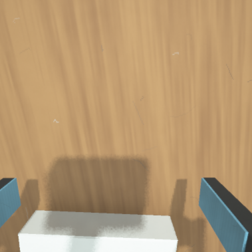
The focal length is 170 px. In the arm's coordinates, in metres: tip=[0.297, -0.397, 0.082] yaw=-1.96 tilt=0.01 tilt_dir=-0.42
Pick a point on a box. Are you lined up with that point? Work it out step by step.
Box: at (97, 234)
Going straight down, the gripper lands at: (114, 165)
Gap right in the picture ≈ -0.009 m
Gap up in the picture ≈ -0.036 m
Picture right, in the arm's axes = (cos(yaw), sin(yaw)) = (cos(-1.96), sin(-1.96)) = (-0.379, -0.925)
Picture up, in the arm's axes = (-sin(yaw), cos(yaw)) = (0.925, -0.379)
Move = gap right * picture right + gap up * picture up = -0.009 * (-0.379, -0.925) + (-0.036) * (0.925, -0.379) = (-0.030, 0.022) m
New position = tip + move = (0.297, -0.397) + (-0.030, 0.022) = (0.267, -0.375) m
Length of the move = sqrt((-0.030)^2 + 0.022^2) = 0.037 m
Lined up (within 0.02 m)? 0.037 >= 0.02, so no
